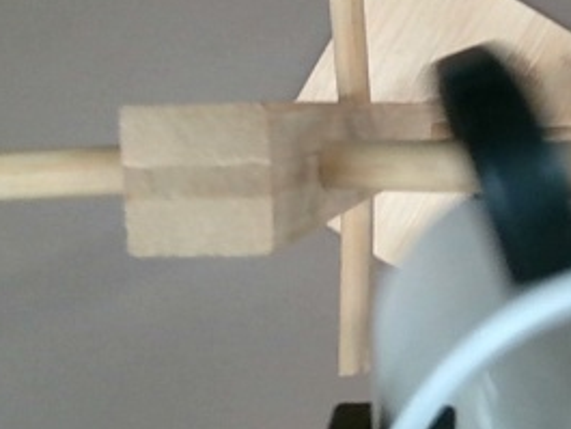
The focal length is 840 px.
- How much more depth does the spot at pixel (59, 289) have than the spot at pixel (539, 421) (inches)? A rough figure will do. Reply in plain English.
- 13 in farther.
- How much more depth does the spot at pixel (438, 42) have than the spot at pixel (132, 225) (inches)? A rough figure will do. Reply in plain English.
- 12 in farther.
- How much more depth does the spot at pixel (63, 9) have than the spot at pixel (46, 173) (inches)? A rough figure will do. Reply in plain English.
- 14 in farther.
- Can you tell how far the spot at pixel (524, 363) is from the camera (inches)? A rough figure will do. Reply in plain English.
- Depth: 8 in.
- What's the length of the vector from the spot at pixel (438, 42) to the spot at pixel (63, 9) (inches)? A rough figure will do. Reply in plain English.
- Estimated: 9 in.
- Find the distance between the spot at pixel (132, 225) and the spot at pixel (539, 421). Answer in inches. A rough figure will do. Reply in plain English.
- Best guess: 5 in.
